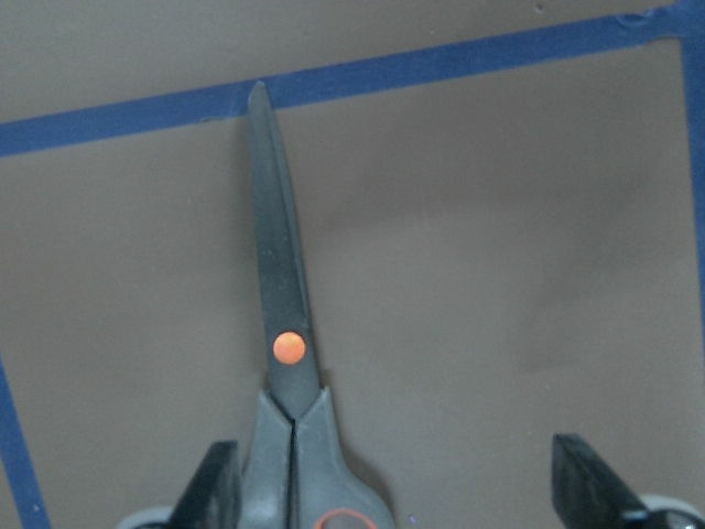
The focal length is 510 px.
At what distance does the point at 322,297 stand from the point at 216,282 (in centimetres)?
3.4

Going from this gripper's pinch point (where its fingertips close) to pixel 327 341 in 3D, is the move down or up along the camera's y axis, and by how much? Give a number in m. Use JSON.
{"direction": "up", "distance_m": 0.033}

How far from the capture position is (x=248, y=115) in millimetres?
156

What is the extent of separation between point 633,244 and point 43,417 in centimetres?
20.2

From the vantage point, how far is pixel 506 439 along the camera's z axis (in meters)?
0.172

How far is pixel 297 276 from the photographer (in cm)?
16.2

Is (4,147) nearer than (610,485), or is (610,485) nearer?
(610,485)

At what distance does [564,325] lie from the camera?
0.166 meters

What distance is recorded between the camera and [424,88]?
6.10 inches

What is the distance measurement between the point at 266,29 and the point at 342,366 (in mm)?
107

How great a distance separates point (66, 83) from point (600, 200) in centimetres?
16.8

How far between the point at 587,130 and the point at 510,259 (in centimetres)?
4.6

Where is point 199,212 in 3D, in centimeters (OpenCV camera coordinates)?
(-4.8, -1.7, 16.1)

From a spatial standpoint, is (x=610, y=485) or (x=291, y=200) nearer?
(x=610, y=485)

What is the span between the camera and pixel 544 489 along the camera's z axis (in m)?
0.175

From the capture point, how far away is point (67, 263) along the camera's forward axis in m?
0.164

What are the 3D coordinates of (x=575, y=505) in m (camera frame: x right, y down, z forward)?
(0.057, 0.061, 0.131)

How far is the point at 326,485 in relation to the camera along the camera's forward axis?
16.6 centimetres

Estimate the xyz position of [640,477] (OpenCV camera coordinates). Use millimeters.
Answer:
(98, 72, 174)

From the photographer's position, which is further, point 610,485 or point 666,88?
point 666,88

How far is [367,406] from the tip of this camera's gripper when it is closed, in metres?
0.017

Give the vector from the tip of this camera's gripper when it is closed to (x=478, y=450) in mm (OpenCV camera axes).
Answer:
(30, 4, 13)

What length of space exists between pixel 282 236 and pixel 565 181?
0.294 feet

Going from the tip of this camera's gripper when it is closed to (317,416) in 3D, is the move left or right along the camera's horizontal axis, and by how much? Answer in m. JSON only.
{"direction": "left", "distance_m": 0.024}

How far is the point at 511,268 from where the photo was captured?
0.163m
